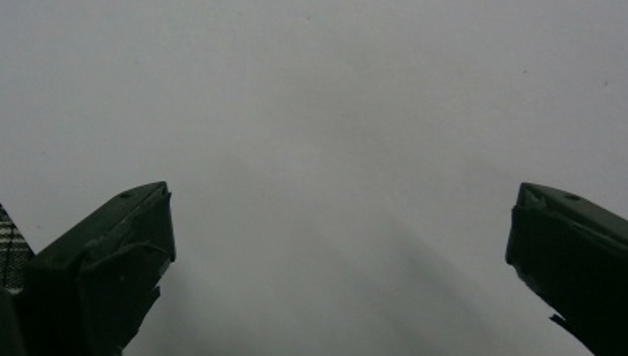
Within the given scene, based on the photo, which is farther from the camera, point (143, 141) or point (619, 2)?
point (619, 2)

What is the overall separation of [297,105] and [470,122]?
78 mm

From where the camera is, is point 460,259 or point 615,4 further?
point 615,4

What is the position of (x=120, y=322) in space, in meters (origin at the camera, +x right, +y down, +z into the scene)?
(-0.036, 0.027, 0.065)

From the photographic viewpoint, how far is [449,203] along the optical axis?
14.8cm

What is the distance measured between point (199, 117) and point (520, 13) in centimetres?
16.3

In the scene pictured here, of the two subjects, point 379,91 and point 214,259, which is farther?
point 379,91

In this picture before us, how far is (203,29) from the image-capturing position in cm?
17.2

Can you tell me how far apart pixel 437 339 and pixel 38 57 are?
0.220 metres

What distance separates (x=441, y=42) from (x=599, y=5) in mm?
81

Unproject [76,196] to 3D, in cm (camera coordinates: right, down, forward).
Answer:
(-10.2, 0.8, 14.7)

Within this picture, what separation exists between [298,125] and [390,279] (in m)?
0.076

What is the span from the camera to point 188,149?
0.154 meters

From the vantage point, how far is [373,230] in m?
0.144

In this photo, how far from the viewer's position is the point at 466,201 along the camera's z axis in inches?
5.82

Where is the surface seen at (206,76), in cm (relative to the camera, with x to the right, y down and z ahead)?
(-5.1, -4.8, 16.5)

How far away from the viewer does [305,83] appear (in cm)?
16.4

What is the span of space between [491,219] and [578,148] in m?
0.052

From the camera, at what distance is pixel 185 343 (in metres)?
0.132

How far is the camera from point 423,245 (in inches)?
5.62

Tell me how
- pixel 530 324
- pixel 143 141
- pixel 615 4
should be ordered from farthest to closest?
1. pixel 615 4
2. pixel 143 141
3. pixel 530 324

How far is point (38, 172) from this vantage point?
0.493ft

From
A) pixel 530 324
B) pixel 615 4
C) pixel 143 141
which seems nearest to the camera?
pixel 530 324
